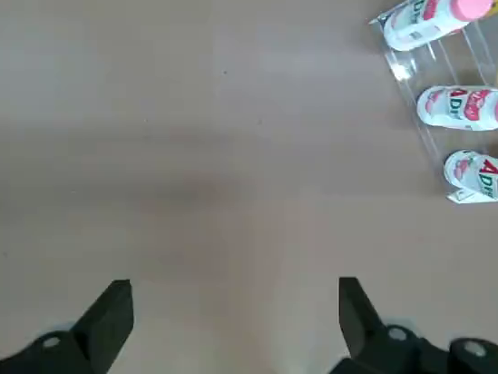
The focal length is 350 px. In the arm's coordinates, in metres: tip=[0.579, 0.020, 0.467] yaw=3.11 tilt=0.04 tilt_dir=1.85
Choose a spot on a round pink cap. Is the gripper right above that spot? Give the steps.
Round pink cap: at (471, 2)
Going straight down, the gripper lands at: (250, 147)
Gap right in the image ≈ 0.250 m
Gap up in the image ≈ 0.188 m
Image right, in the arm's axes = (cos(yaw), sin(yaw)) = (cos(3.11), sin(3.11)) = (-1.000, 0.032)
Image up, in the arm's axes = (-sin(yaw), cos(yaw)) = (-0.032, -1.000)
Move = gap right * image right + gap up * image up = 0.250 * (-1.000, 0.032) + 0.188 * (-0.032, -1.000) = (-0.256, -0.180) m
Target = tip + move = (0.579, 0.020) + (-0.256, -0.180) = (0.323, -0.160) m
Distance to move = sqrt((-0.256)^2 + (-0.180)^2) = 0.313 m
Lined up (within 0.02 m)? 0.313 >= 0.02, so no
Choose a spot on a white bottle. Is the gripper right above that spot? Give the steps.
White bottle: at (443, 11)
Going straight down, the gripper lands at: (250, 147)
Gap right in the image ≈ 0.232 m
Gap up in the image ≈ 0.185 m
Image right, in the arm's axes = (cos(yaw), sin(yaw)) = (cos(3.11), sin(3.11)) = (-1.000, 0.032)
Image up, in the arm's axes = (-sin(yaw), cos(yaw)) = (-0.032, -1.000)
Move = gap right * image right + gap up * image up = 0.232 * (-1.000, 0.032) + 0.185 * (-0.032, -1.000) = (-0.238, -0.178) m
Target = tip + move = (0.579, 0.020) + (-0.238, -0.178) = (0.341, -0.158) m
Distance to move = sqrt((-0.238)^2 + (-0.178)^2) = 0.297 m
Lined up (within 0.02 m)? 0.297 >= 0.02, so no
